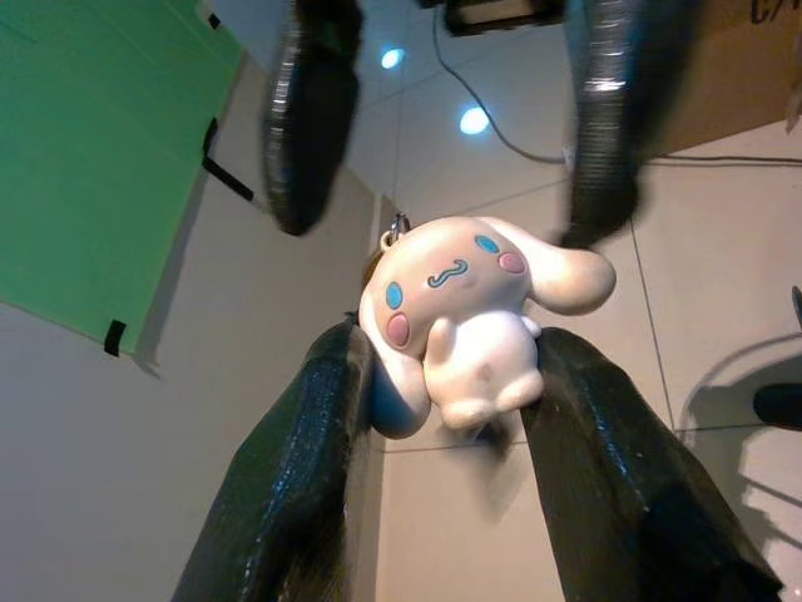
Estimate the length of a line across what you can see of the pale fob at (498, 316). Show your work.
Physical size ≈ 4.6 cm
Endpoints: (368, 336), (603, 301)
Apparent size = √((603 - 368)² + (336 - 301)²) = 238 px
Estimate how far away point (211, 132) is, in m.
0.80
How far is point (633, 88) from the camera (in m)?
0.08
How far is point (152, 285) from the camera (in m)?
0.66
